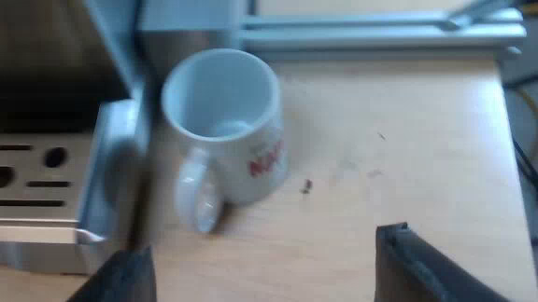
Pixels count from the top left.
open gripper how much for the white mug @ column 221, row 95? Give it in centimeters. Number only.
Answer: 7.5
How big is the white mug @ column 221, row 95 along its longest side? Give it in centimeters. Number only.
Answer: 12.2
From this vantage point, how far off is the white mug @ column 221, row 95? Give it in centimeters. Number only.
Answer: 44.9
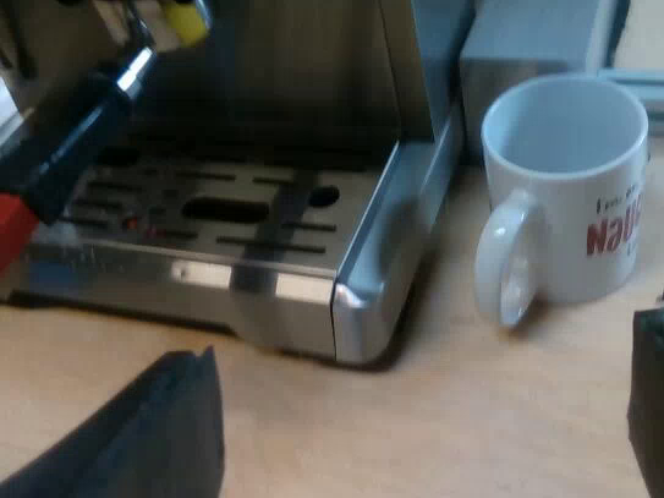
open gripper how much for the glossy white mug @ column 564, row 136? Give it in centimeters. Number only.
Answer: 7.5
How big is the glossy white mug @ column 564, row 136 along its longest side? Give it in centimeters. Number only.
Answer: 12.4
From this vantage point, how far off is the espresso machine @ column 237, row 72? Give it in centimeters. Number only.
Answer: 46.2
